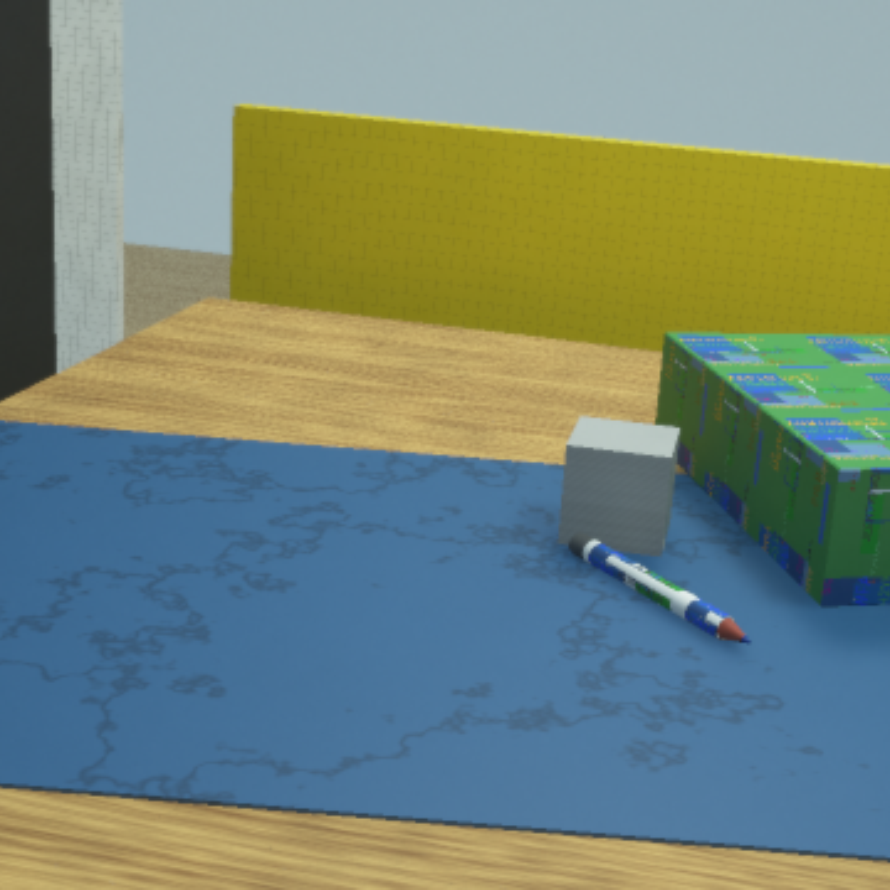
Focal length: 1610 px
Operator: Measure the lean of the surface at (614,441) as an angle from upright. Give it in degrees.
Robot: 88°
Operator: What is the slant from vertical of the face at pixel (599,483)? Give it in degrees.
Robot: 0°
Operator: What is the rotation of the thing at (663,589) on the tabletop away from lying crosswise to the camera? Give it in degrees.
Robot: 59°
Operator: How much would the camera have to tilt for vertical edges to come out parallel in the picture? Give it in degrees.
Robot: 18°
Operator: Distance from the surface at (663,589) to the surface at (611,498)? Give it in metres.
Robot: 0.07 m
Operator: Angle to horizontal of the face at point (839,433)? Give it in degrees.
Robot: 0°
